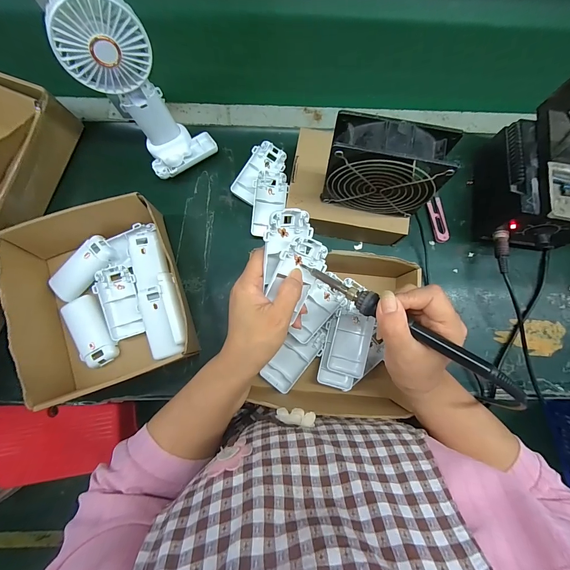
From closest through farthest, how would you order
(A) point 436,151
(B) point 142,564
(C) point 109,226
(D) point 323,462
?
1. (B) point 142,564
2. (D) point 323,462
3. (A) point 436,151
4. (C) point 109,226

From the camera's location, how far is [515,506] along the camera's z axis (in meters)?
0.212

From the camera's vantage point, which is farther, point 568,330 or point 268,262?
point 568,330

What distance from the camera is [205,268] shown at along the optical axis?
1.367ft

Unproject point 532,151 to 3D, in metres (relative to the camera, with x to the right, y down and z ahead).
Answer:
(0.313, -0.168, 0.355)

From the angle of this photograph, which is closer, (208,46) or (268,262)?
(268,262)

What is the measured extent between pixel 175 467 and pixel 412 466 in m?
0.226

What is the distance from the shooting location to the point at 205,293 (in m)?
0.414

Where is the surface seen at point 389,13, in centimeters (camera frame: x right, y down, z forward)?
(22.8, -59.1, 61.5)

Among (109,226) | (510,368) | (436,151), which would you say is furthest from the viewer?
(109,226)

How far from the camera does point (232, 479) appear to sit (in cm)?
23.4

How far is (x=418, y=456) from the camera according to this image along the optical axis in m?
0.250

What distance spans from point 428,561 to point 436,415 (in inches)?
4.96

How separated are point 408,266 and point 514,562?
0.260 m

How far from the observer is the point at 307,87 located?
2.449 feet

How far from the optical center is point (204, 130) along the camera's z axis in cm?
44.1

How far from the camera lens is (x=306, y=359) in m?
0.380

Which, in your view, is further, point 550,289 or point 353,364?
point 550,289

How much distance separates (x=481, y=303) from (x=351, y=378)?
0.222 metres

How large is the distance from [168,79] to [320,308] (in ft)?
2.057

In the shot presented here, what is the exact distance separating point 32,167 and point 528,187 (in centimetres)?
62.2

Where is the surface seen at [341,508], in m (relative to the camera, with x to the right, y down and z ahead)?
(0.043, 0.166, 0.220)

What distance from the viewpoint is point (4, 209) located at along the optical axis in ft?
1.206
